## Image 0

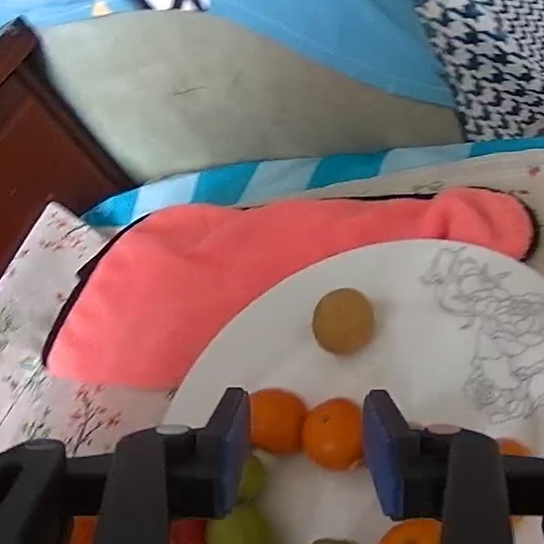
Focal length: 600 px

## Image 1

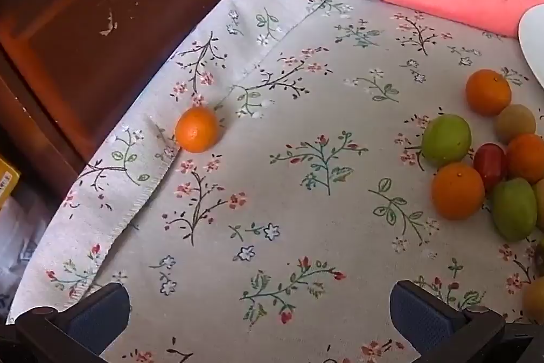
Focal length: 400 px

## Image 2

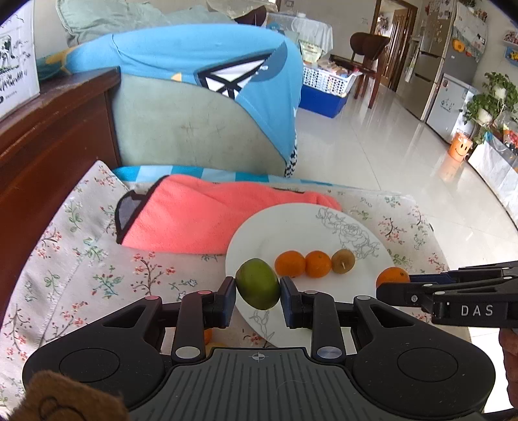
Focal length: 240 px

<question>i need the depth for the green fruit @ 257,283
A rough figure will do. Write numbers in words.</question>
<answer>fourteen centimetres</answer>
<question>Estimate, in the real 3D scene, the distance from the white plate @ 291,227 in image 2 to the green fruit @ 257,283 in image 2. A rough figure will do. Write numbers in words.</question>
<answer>seventeen centimetres</answer>
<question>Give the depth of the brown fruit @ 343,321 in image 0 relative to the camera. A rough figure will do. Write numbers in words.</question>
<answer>twenty-seven centimetres</answer>
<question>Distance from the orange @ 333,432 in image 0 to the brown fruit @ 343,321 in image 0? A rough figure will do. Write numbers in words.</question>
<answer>six centimetres</answer>
